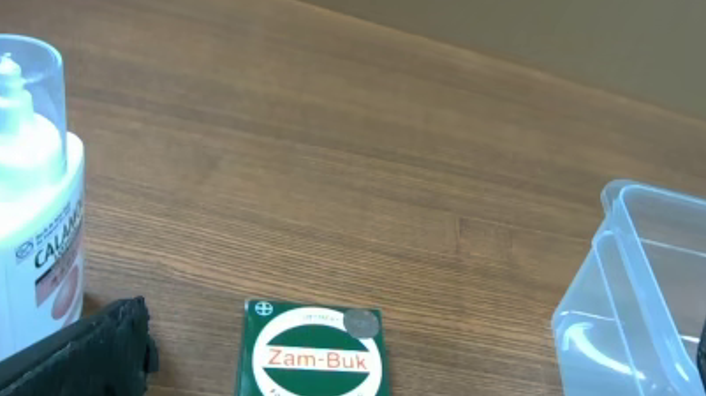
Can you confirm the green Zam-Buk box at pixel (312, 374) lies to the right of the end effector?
No.
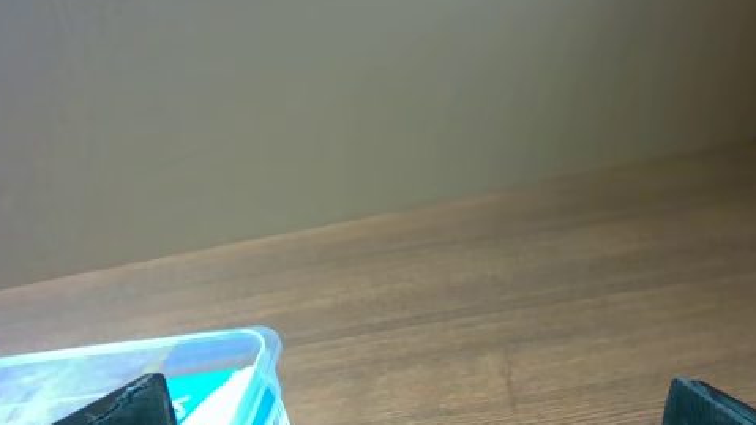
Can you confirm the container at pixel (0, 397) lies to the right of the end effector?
No.
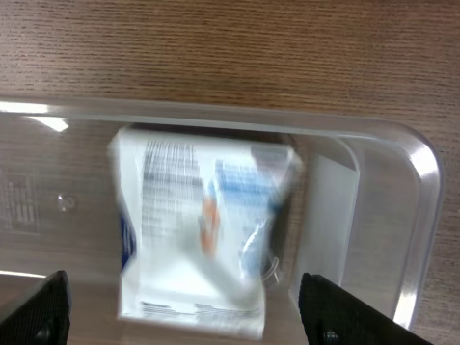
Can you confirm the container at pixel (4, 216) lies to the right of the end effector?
No.
